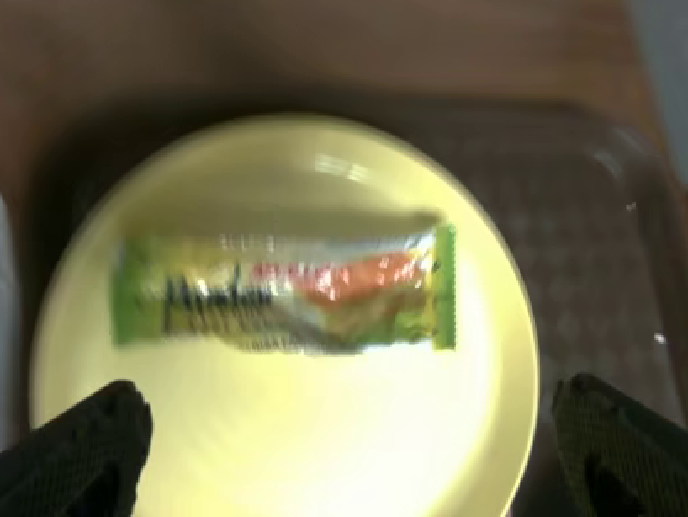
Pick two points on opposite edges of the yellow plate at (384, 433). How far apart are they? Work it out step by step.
True size ≈ 18.3 cm
Opposite edges: (42, 316), (530, 316)
Size in the image = 530 − 42 = 488 px
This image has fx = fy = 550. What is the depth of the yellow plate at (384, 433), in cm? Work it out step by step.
Distance = focal length × true size ÷ size in the image = 550 × 18.3 ÷ 488 = 20.6 cm
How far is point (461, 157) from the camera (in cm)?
26.7
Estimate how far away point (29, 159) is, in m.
0.209
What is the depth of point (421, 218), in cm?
23.4
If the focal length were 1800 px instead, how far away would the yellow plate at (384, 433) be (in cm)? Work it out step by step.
Distance = focal length × true size ÷ size in the image = 1800 × 18.3 ÷ 488 = 67.5 cm
